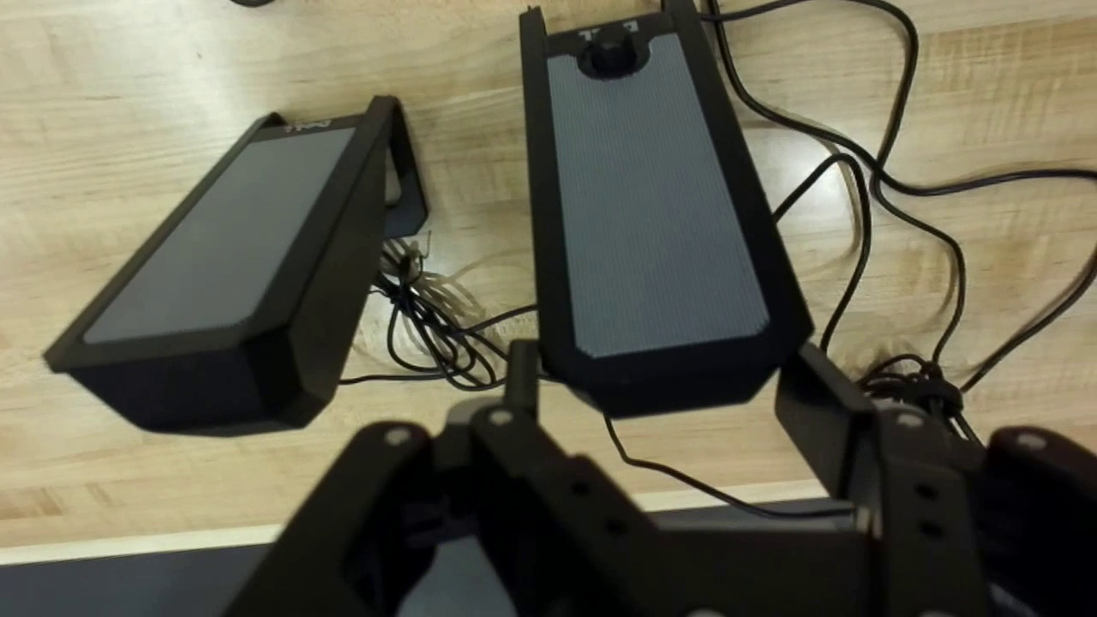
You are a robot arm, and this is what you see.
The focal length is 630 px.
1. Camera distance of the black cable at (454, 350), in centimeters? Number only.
35.9
